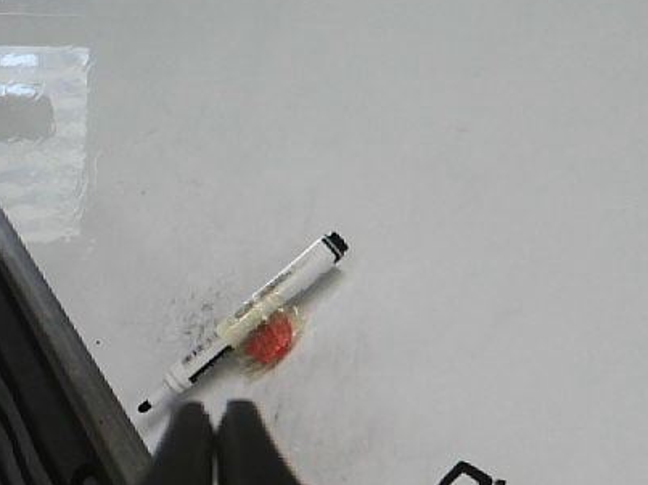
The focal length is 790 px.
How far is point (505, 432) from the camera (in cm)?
32.5
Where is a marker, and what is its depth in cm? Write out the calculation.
Position in the image: (330, 248)
Endpoints: (139, 411), (341, 239)
Size in the image = √((341 − 139)² + (411 − 239)²) = 265 px
Real size ≈ 14.3 cm
Distance = focal length × real size / size in the image = 790 × 14.3 / 265 = 42.6 cm
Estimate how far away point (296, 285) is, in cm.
42.7
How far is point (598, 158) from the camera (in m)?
0.381
